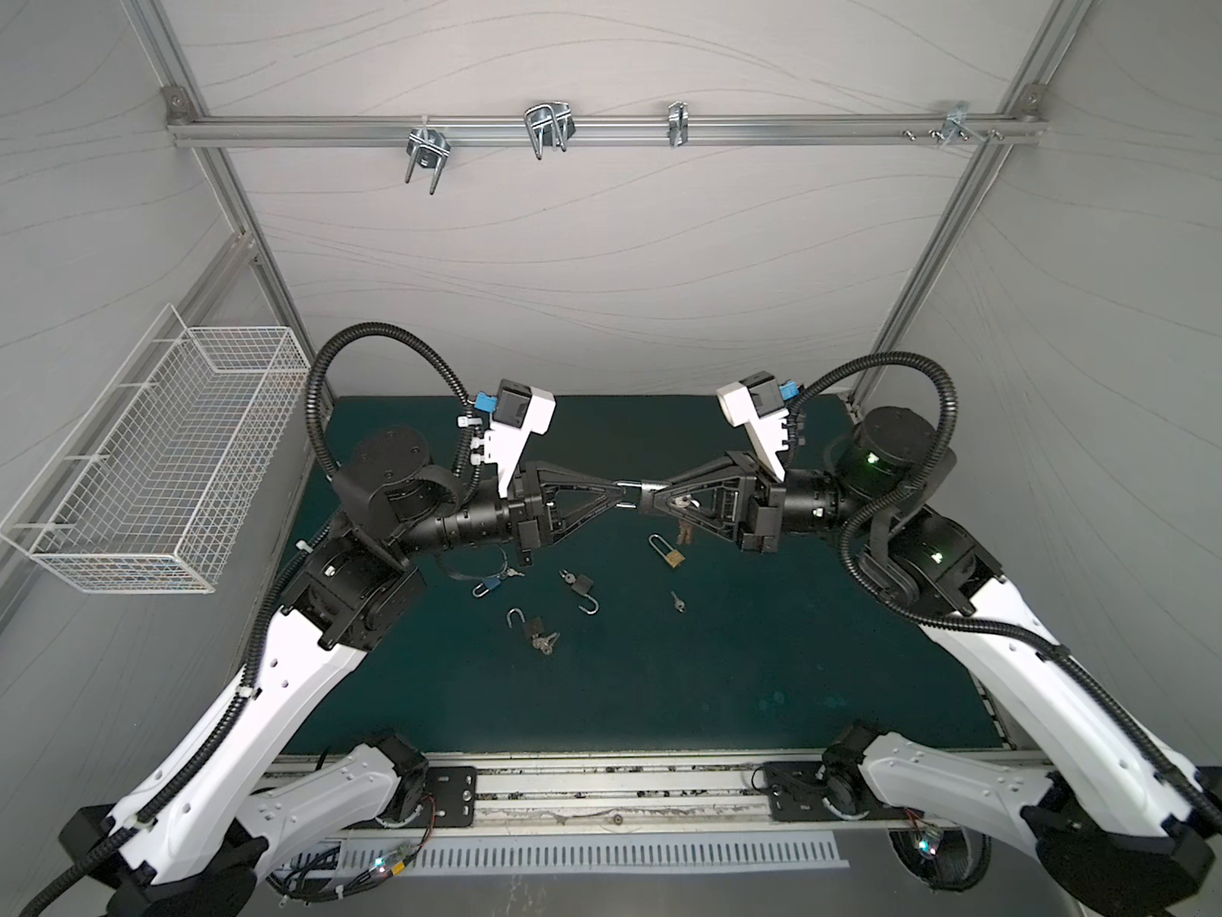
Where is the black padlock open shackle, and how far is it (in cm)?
(583, 583), 95.0 cm
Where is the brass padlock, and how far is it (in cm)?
(674, 558), 97.8 cm
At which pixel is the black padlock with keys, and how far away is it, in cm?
(545, 641), 88.5 cm
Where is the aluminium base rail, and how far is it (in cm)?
(780, 780), 76.8 cm
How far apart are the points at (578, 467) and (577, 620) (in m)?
0.48
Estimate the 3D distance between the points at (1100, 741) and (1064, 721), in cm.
2.1
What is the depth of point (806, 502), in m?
0.48
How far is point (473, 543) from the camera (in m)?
0.47
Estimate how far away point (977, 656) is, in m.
0.44
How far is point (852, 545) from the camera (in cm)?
46.2
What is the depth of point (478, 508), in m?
0.47
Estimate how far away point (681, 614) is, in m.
0.92
